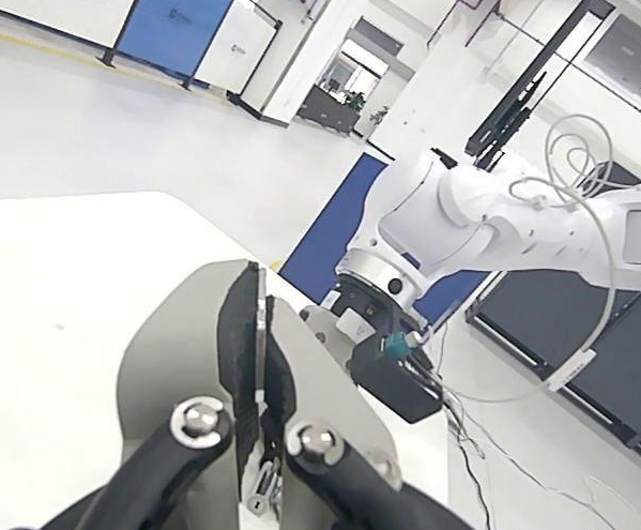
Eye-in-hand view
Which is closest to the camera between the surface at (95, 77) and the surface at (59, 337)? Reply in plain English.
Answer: In this photo, of the surface at (95, 77) and the surface at (59, 337), the one closer to the camera is the surface at (59, 337).
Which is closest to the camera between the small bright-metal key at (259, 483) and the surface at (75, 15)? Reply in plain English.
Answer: In this photo, of the small bright-metal key at (259, 483) and the surface at (75, 15), the one closer to the camera is the small bright-metal key at (259, 483).
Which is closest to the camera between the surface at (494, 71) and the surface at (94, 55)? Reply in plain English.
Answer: In this photo, of the surface at (494, 71) and the surface at (94, 55), the one closer to the camera is the surface at (94, 55).
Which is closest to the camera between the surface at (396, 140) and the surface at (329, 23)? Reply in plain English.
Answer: In this photo, of the surface at (396, 140) and the surface at (329, 23), the one closer to the camera is the surface at (329, 23).
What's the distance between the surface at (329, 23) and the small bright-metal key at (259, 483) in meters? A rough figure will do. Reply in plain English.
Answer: The distance of the surface at (329, 23) from the small bright-metal key at (259, 483) is about 6.6m.
